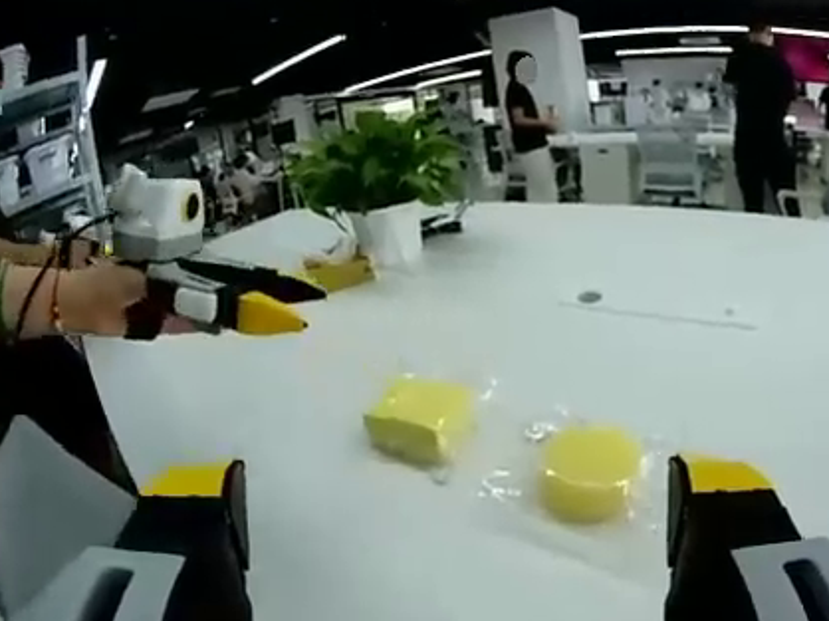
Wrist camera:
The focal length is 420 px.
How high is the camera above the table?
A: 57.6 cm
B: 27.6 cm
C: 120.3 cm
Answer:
B
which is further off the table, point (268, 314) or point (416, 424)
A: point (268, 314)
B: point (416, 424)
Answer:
A
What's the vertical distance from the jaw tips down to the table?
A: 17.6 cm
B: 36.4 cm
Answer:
A
